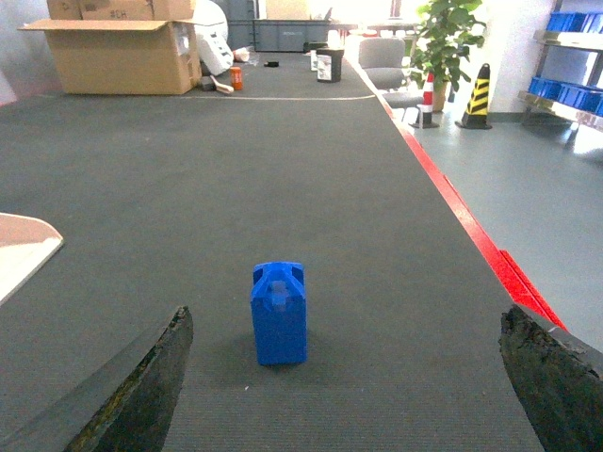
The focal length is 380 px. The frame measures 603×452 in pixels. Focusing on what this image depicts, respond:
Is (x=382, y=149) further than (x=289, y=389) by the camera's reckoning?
Yes

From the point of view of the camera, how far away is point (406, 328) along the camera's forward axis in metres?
0.384

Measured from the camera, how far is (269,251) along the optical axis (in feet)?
1.667

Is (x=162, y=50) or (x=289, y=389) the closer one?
(x=289, y=389)

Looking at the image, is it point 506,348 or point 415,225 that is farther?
point 415,225

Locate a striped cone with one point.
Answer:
[476, 94]

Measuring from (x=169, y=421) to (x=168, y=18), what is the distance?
1.496 metres

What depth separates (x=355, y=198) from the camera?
66.7cm

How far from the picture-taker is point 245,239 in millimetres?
536

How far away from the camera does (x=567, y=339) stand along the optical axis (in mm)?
86

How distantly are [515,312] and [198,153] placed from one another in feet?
2.782

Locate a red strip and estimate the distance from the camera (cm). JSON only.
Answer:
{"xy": [452, 202], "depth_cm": 65.1}

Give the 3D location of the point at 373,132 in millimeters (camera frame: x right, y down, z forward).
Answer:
(174, -270, 1010)

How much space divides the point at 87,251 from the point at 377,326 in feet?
1.300

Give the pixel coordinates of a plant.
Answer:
(443, 42)

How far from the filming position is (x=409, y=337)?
14.67 inches

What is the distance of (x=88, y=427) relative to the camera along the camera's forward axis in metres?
0.062

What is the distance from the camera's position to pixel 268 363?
34.2 centimetres

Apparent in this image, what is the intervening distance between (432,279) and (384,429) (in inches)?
8.37

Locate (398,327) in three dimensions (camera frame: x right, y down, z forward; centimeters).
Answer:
(9.1, 9.7, 38.6)
